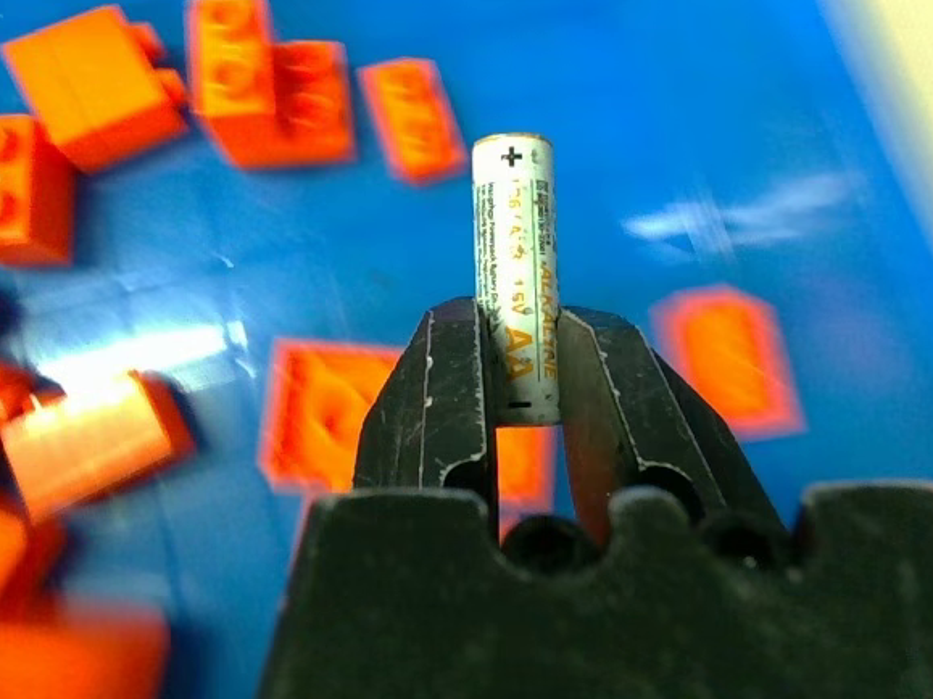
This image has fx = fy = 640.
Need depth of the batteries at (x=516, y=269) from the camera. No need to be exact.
11 centimeters, roughly.
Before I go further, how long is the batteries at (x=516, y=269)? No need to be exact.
5 centimeters.
